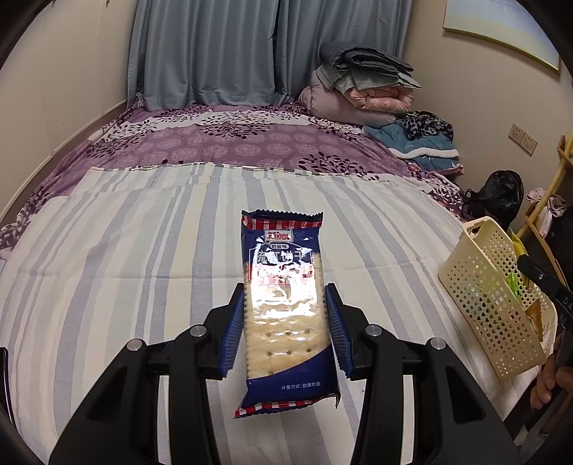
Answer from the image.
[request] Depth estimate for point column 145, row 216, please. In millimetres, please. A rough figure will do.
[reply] 343
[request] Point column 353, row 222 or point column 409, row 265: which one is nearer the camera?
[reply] point column 409, row 265
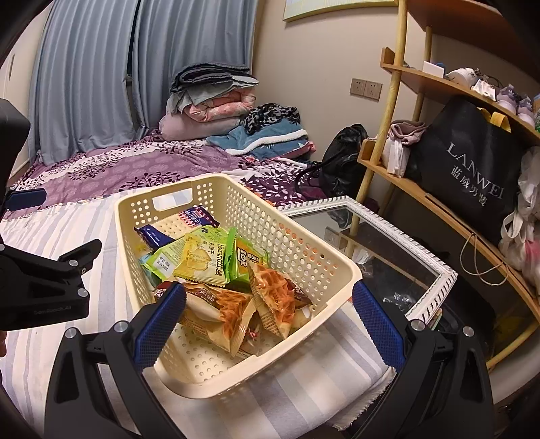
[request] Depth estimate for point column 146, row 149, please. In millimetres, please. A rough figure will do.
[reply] 1042
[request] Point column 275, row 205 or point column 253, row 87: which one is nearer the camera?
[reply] point column 275, row 205
